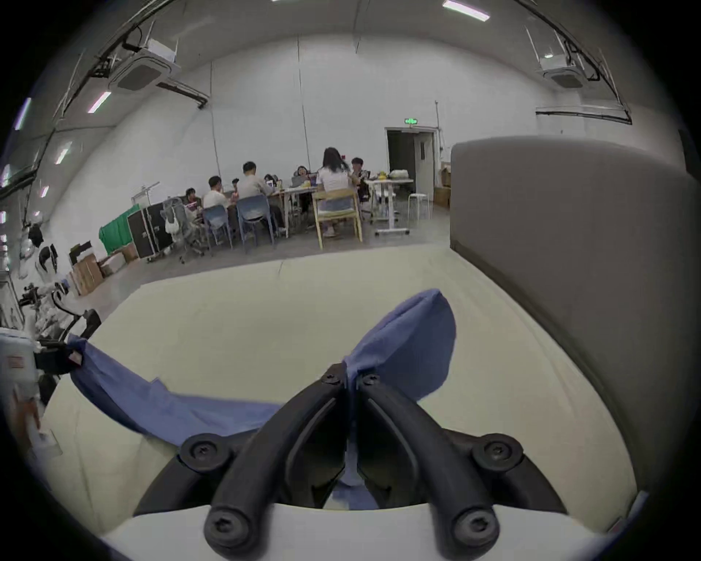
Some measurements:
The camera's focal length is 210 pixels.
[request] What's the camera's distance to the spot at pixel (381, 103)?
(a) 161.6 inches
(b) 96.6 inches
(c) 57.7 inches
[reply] (a)
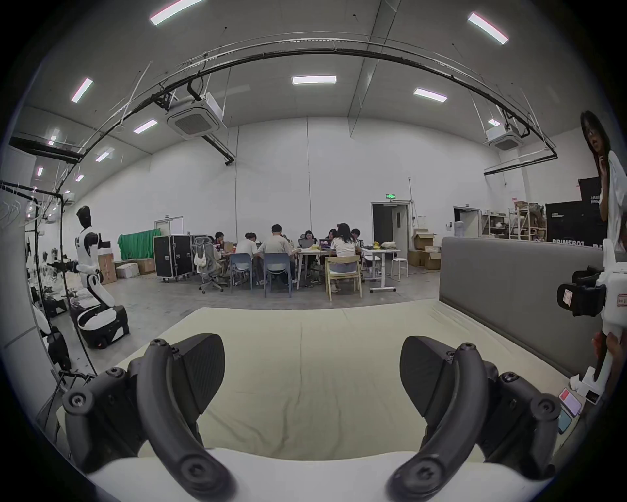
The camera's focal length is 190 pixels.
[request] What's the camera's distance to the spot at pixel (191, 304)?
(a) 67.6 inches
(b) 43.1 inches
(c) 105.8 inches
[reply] (c)
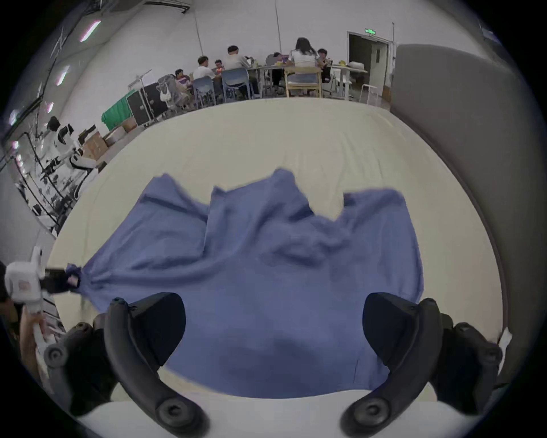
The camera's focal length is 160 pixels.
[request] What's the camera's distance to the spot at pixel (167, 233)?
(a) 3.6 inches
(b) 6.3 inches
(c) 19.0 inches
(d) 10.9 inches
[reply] (d)
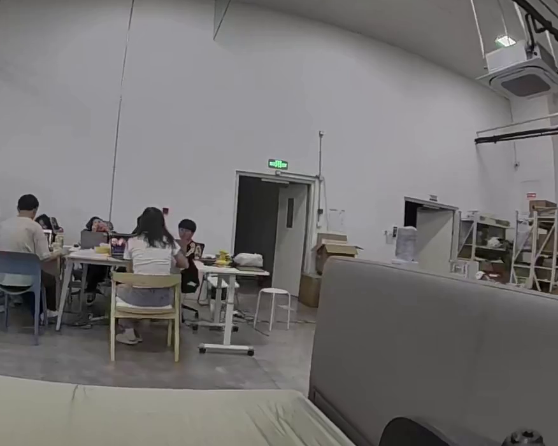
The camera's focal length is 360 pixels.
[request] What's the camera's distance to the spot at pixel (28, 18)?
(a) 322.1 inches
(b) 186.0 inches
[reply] (b)
